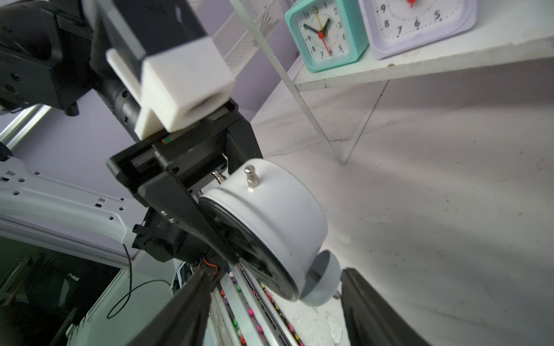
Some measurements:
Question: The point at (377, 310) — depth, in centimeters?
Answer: In camera coordinates, the point at (377, 310) has a depth of 7.1 centimeters.

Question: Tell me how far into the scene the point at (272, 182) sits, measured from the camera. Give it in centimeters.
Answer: From where the picture was taken, the point at (272, 182) is about 11.6 centimeters away.

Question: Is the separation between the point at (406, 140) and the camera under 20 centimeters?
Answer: Nope.

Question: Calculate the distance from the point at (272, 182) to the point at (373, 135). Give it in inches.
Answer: A string stretched from the point at (272, 182) to the point at (373, 135) would measure 10.9 inches.

